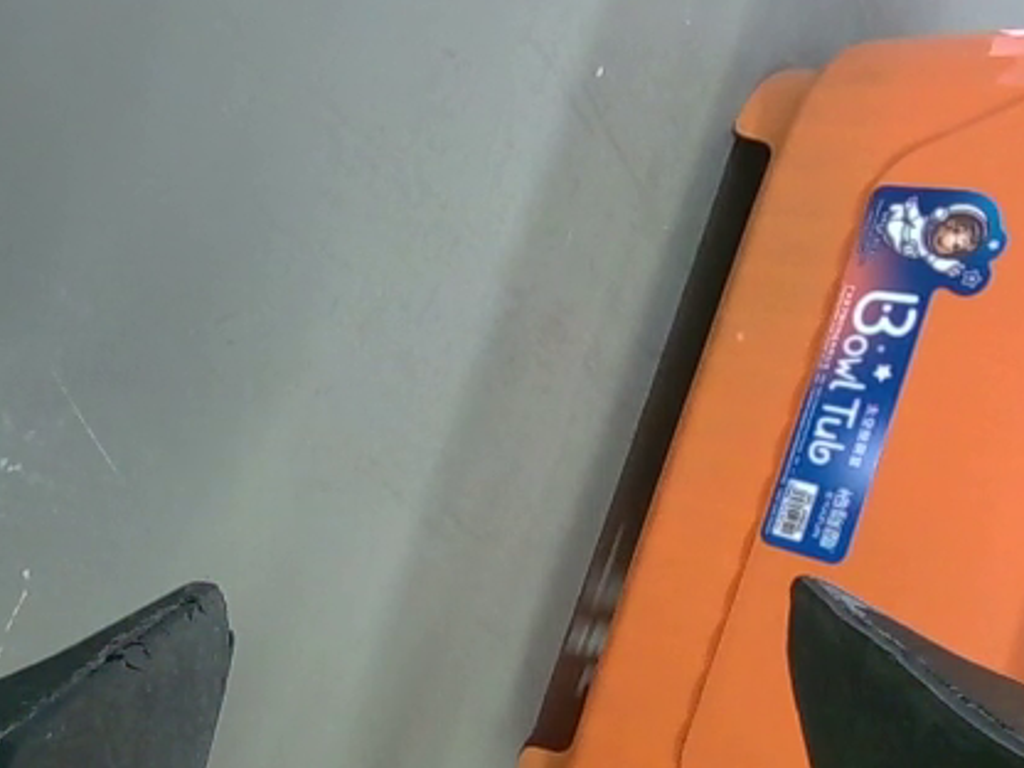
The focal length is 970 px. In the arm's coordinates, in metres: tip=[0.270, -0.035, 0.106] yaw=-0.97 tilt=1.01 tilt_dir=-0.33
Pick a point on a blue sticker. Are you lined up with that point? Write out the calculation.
Blue sticker: at (924, 242)
Spot straight below the gripper: (161, 481)
Offset right in the image ≈ 0.209 m
Offset up in the image ≈ 0.038 m
Image right, in the arm's axes = (cos(yaw), sin(yaw)) = (cos(-0.97), sin(-0.97)) = (0.565, -0.825)
Image up, in the arm's axes = (-sin(yaw), cos(yaw)) = (0.825, 0.565)
Move = offset right × image right + offset up × image up = 0.209 × (0.565, -0.825) + 0.038 × (0.825, 0.565) = (0.149, -0.151) m
Goal = tip + move = (0.270, -0.035) + (0.149, -0.151) = (0.419, -0.186) m
Length of the move = √(0.149² + (-0.151)²) = 0.212 m
Lined up (within 0.02 m)? 0.212 ≥ 0.02, so no
